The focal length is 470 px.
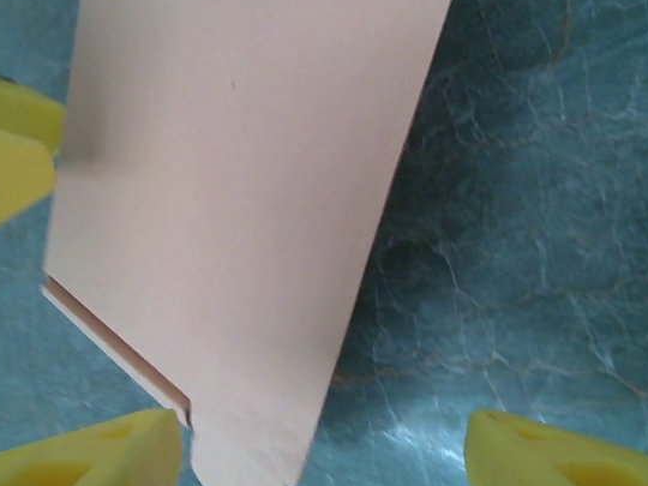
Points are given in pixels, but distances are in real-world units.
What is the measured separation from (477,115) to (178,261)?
0.314 feet

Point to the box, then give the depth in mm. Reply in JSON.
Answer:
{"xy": [233, 210], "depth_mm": 127}

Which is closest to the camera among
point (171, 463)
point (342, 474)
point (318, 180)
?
point (171, 463)

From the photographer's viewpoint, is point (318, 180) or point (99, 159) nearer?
point (318, 180)

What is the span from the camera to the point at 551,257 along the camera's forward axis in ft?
0.386

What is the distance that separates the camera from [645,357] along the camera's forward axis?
0.106 metres

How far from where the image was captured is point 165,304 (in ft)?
0.481

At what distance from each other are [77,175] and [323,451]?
0.135 m

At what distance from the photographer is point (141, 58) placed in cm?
14.8

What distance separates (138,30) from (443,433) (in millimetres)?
154

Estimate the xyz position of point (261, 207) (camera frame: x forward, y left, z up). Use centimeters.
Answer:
(12.1, 1.6, 0.9)

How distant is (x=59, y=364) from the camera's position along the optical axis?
0.273 m

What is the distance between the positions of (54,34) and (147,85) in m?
0.172

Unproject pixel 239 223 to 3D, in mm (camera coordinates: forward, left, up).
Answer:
(126, 23, 5)

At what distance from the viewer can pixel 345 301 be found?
0.353ft

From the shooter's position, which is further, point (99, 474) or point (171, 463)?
point (171, 463)

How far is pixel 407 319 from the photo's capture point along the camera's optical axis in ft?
0.462

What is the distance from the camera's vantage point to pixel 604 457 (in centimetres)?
7.0
